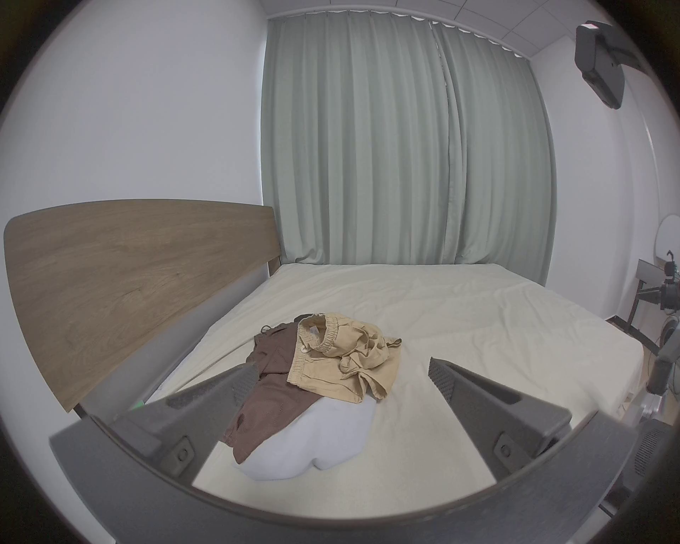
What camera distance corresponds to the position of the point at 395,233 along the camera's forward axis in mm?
1422

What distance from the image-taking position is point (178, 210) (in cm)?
48.8

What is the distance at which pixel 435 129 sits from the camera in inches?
44.81

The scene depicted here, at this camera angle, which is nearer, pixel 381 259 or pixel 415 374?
pixel 415 374

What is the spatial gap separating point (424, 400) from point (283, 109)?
1818 mm

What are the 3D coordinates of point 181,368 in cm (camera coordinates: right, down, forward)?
(-46.1, 27.9, 39.1)

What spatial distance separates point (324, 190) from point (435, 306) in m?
1.113

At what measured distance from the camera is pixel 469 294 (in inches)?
33.52

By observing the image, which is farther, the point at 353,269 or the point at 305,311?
the point at 353,269

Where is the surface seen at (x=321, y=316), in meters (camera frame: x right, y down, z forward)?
(-0.047, 0.113, 0.460)

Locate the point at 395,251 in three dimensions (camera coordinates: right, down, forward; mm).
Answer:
(461, -167, 1476)

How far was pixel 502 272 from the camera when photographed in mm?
1184

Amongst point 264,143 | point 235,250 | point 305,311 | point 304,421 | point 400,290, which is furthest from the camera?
point 264,143

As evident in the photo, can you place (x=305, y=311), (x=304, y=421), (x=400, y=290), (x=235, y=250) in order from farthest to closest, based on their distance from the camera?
(x=400, y=290)
(x=235, y=250)
(x=305, y=311)
(x=304, y=421)

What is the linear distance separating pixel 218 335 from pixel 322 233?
108.7cm

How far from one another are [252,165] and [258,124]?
1.264ft

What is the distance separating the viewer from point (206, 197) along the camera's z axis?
0.724 m

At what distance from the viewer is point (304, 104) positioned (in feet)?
3.543

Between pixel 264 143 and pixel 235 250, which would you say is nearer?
pixel 235 250

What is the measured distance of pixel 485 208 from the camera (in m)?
1.267

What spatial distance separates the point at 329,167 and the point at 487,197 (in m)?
1.345

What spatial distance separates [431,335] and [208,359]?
713mm

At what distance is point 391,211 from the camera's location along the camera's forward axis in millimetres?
1361
